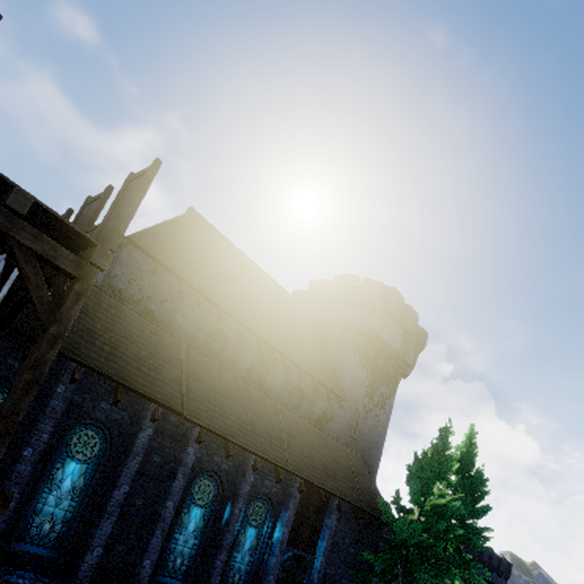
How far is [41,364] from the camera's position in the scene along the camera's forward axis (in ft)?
27.1

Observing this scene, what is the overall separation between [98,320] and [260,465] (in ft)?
28.6

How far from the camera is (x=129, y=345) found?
17.7m

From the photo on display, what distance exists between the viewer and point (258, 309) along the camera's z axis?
26.8m

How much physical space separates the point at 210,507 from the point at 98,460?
4927 mm

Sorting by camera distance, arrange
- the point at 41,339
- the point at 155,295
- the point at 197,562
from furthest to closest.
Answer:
the point at 155,295 → the point at 197,562 → the point at 41,339

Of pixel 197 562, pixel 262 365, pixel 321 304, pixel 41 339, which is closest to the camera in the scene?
pixel 41 339

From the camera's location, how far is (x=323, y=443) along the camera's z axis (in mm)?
25105

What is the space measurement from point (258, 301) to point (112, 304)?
10.2 metres

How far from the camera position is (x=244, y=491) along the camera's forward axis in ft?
62.6

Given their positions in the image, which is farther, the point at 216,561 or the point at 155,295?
the point at 155,295

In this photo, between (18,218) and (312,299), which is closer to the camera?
(18,218)

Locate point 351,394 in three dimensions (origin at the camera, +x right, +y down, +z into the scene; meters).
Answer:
(3.74, 6.46, 30.50)

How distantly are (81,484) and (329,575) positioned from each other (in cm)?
1339

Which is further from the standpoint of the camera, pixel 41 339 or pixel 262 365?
pixel 262 365

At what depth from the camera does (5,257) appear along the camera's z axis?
432 inches

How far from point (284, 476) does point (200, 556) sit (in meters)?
5.02

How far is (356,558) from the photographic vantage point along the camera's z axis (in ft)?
79.0

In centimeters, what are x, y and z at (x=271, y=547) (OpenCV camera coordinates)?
(-86, 1078, 2004)

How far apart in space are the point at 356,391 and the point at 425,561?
36.5ft

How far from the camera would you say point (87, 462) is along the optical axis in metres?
15.5

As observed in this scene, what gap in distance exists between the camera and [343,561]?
23.3m

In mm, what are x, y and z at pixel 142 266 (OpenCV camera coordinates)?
(-6121, -888, 21425)
